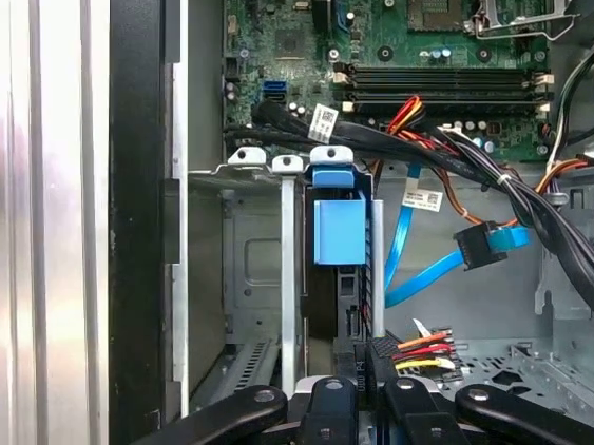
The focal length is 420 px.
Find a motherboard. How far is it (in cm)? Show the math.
Pixel: (355, 25)
Edges: (225, 50), (547, 50)
Size in pixels = 547 - 225 = 322 px
Real size: about 24.5 cm
Depth = focal length * real size / size in pixels = 420 * 24.5 / 322 = 32.0 cm
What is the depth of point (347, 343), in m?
0.174
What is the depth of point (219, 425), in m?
0.091
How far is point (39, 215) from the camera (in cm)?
32.5
